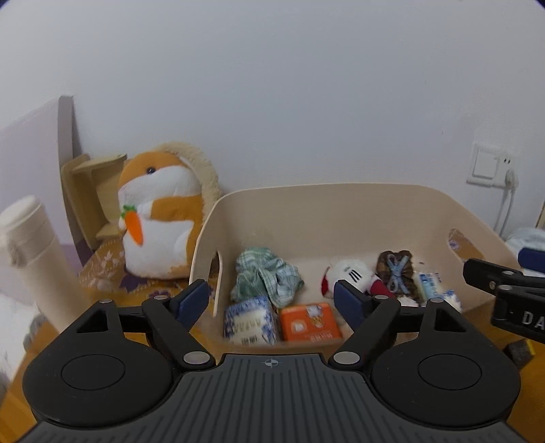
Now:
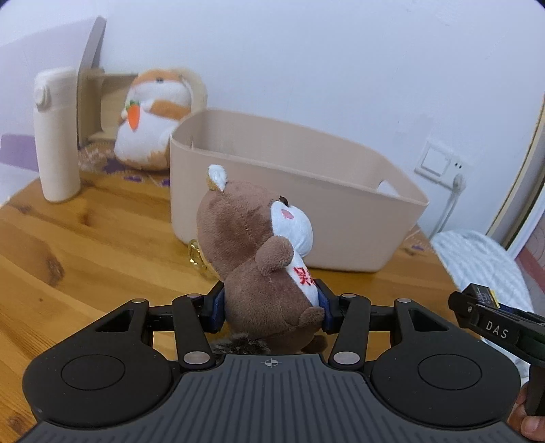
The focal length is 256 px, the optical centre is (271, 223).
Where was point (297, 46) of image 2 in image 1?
[307, 71]
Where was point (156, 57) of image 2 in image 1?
[141, 127]
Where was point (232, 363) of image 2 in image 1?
on the gripper
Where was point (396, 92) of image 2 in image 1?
[433, 99]
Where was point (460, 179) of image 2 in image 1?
[512, 176]
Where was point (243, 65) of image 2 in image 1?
[248, 113]
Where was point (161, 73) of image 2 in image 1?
[151, 159]
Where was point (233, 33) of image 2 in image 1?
[224, 76]
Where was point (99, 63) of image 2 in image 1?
[81, 148]
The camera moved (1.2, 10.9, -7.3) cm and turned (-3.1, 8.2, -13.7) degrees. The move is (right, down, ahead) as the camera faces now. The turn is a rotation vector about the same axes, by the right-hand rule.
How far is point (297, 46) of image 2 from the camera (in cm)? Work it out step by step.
Match in image 1: (307, 71)
Lens distortion: too large to triangulate
Estimated depth ≈ 40.6 cm
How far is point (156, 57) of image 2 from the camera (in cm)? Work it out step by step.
Match in image 1: (141, 127)
Lens distortion: too large to triangulate
Estimated depth ≈ 41.7 cm
